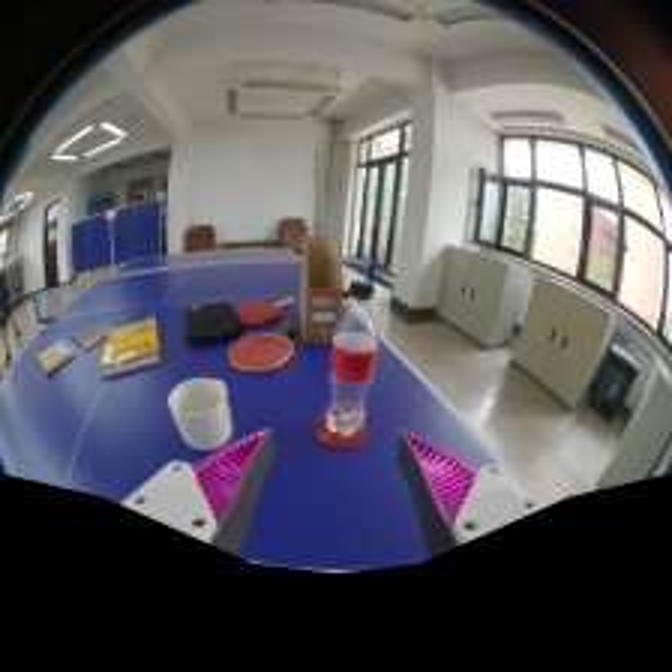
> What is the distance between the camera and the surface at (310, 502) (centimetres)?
29.3 cm
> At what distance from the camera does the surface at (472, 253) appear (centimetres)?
244.8 cm
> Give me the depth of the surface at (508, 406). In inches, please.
64.6 in
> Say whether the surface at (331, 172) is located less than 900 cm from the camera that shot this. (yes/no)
Yes
